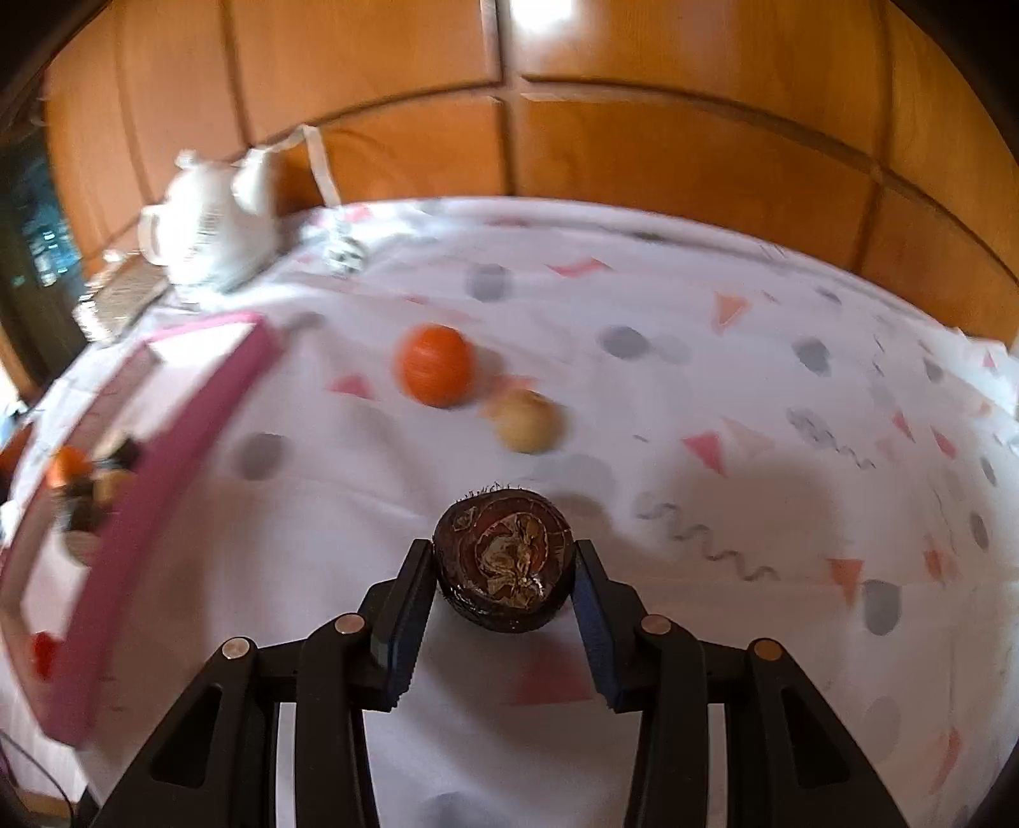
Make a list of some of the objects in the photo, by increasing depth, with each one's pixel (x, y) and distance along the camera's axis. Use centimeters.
1. dark brown fruit: [504, 558]; 10.4 cm
2. small tan round fruit: [525, 421]; 16.3 cm
3. small orange fruit: [434, 364]; 17.2 cm

